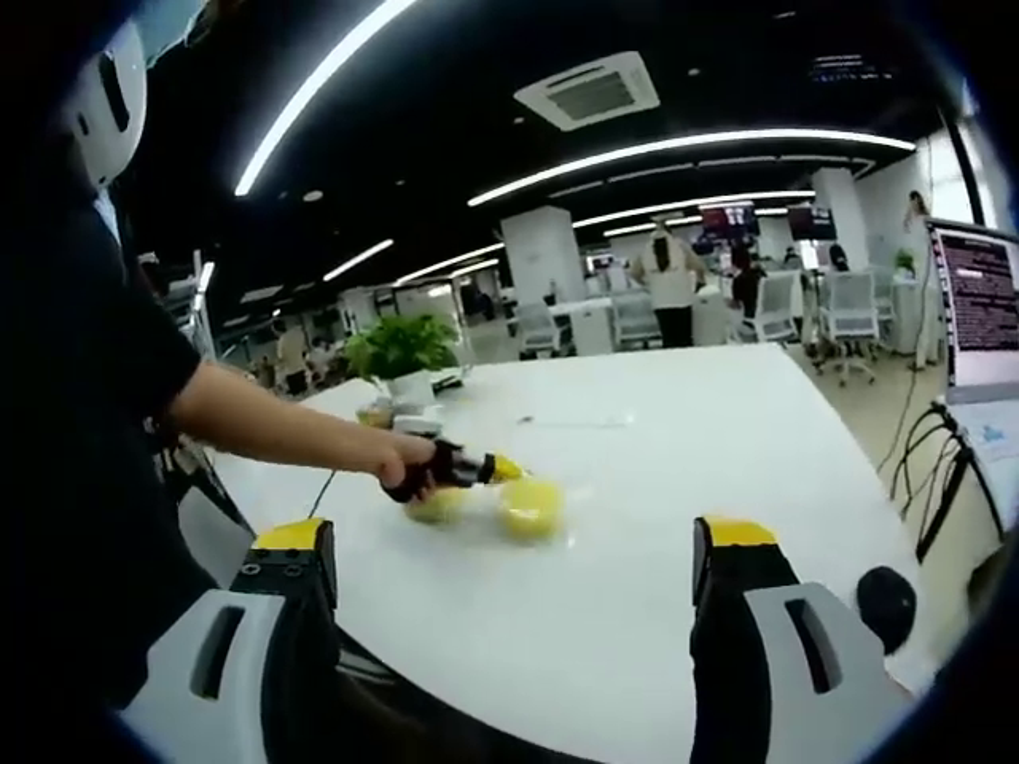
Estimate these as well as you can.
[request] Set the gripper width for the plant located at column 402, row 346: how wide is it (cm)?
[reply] 18.2 centimeters.
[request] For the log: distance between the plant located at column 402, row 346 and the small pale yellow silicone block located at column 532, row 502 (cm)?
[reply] 71.2 centimeters.
